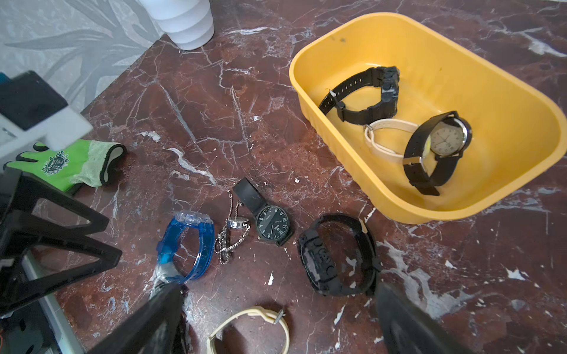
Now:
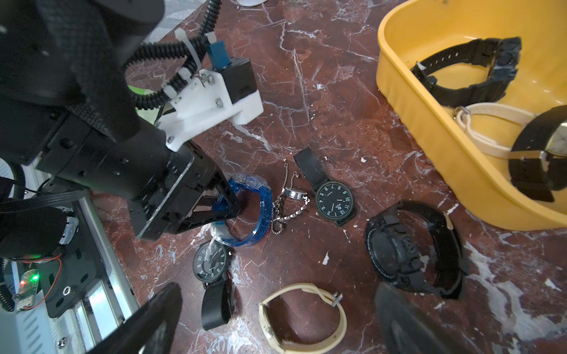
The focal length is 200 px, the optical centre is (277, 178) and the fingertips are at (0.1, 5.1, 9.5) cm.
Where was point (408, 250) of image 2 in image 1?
[324, 260]
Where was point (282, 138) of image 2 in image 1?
[226, 170]
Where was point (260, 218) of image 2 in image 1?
[200, 252]
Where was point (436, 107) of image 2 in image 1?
[334, 133]
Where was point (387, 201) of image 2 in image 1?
[318, 215]
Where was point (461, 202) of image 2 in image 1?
[375, 206]
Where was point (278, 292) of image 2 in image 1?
[226, 321]
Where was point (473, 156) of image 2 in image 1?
[363, 170]
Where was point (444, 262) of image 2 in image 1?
[366, 263]
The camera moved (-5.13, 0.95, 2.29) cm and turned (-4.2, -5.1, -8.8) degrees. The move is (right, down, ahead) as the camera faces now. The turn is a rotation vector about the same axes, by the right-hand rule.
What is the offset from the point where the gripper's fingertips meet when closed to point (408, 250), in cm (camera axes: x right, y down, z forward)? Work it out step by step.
In image 1: (324, 260)
Lens distortion: small
Corrected for the turn = (324, 260) rotated by (4.2, 5.1, 8.8) degrees = (329, 252)
Parallax in x = 329 - 408 = -79 px
Pixels from centre = 329 - 277 = 52 px
Depth = (focal length * move right - pixels from centre * move ahead) / parallax = (200 * (-5.13) - 52 * 2.29) / (-79) = (-1026 - 119.08) / (-79) = -1145.08 / (-79) = 14.5 cm
Right of the camera ≈ 9.5 cm
Down from the camera ≈ 4.9 cm
Offset = (right, down, depth) - fingertips = (9.5, 4.9, 14.5) - (0.1, 5.1, 9.5) = (9.4, -0.2, 5.0) cm
If I closed now, would that point be between the fingertips? no
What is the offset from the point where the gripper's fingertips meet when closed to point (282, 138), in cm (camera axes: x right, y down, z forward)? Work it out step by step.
In image 1: (226, 170)
Lens distortion: small
Corrected for the turn = (226, 170) rotated by (4.2, 5.1, 8.8) degrees = (247, 149)
Parallax in x = 247 - 282 = -35 px
Pixels from centre = 247 - 277 = -30 px
Depth = (focal length * move right - pixels from centre * move ahead) / parallax = (200 * (-5.13) - (-30) * 2.29) / (-35) = (-1026 - (-68.7)) / (-35) = -957.3 / (-35) = 27.4 cm
Right of the camera ≈ 0.8 cm
Down from the camera ≈ -5.1 cm
Offset = (right, down, depth) - fingertips = (0.8, -5.1, 27.4) - (0.1, 5.1, 9.5) = (0.7, -10.2, 17.9) cm
If I closed now, would that point be between the fingertips? no
